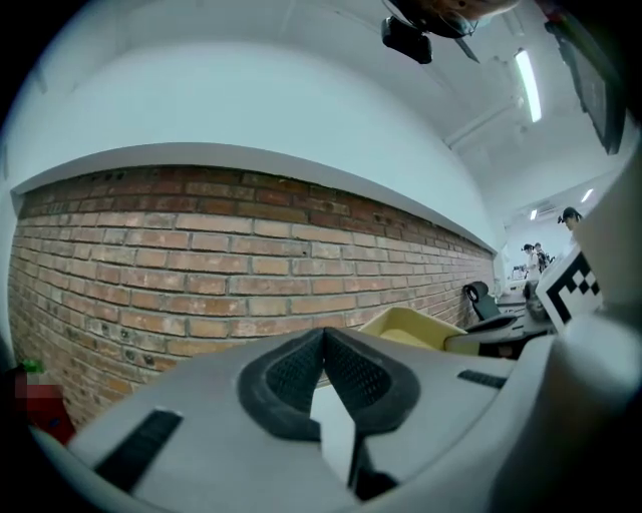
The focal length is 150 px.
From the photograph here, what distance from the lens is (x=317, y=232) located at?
0.50 meters

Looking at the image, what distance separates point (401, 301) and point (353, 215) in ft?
1.37

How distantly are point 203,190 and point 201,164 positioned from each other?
79 millimetres

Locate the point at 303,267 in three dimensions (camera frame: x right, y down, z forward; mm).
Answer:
(-55, 34, 458)

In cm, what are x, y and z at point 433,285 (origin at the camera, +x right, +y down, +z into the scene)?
(63.2, 16.4, 73.0)

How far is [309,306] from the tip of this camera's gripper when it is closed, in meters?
0.35

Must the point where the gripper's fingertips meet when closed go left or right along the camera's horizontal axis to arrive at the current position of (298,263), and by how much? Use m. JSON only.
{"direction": "left", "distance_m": 0.077}

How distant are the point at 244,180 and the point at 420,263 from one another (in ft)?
2.83

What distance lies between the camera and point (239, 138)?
300 mm

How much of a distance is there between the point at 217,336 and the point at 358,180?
0.62 meters

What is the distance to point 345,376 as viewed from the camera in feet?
0.27

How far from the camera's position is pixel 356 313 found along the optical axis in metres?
0.50

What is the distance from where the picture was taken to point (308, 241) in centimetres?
48.0

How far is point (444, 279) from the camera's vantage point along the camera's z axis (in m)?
0.80

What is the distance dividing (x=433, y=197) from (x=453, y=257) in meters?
0.57

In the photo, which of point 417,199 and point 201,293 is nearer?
point 201,293

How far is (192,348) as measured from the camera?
28.6 cm

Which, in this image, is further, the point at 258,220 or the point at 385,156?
the point at 385,156

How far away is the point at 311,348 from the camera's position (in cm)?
9.1

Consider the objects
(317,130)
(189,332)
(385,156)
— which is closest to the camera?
(189,332)

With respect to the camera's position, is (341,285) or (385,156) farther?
(385,156)

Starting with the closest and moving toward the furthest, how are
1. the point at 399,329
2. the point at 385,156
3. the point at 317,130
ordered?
the point at 399,329 < the point at 317,130 < the point at 385,156

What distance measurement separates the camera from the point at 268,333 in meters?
0.38

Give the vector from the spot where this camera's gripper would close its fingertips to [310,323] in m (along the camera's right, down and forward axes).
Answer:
(-0.040, 0.148, 0.319)

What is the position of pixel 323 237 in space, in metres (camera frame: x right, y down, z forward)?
(0.007, -0.061, 0.505)

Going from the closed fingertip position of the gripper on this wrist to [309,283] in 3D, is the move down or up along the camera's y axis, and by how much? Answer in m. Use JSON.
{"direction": "down", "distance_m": 0.029}

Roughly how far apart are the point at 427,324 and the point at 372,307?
377 millimetres
